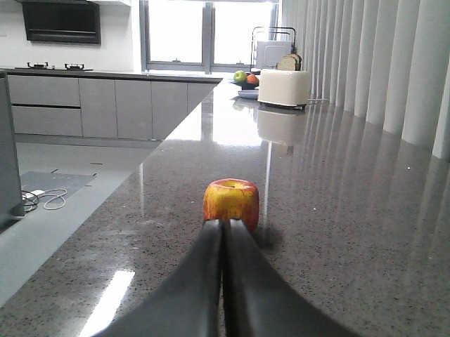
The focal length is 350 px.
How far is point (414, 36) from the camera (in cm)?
98.0
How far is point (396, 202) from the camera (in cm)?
53.3
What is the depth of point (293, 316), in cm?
6.8
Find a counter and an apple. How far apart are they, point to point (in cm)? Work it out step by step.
Counter: pixel (351, 238), depth ~ 41.8 cm
Apple: pixel (231, 203), depth ~ 38.0 cm
Offset across the image ~ 15.2 cm
Depth offset = 41.8 - 38.0 = 3.8 cm
Straight-line distance = sqrt(offset across the image**2 + depth offset**2) = sqrt(15.2**2 + 3.8**2) = 15.7 cm
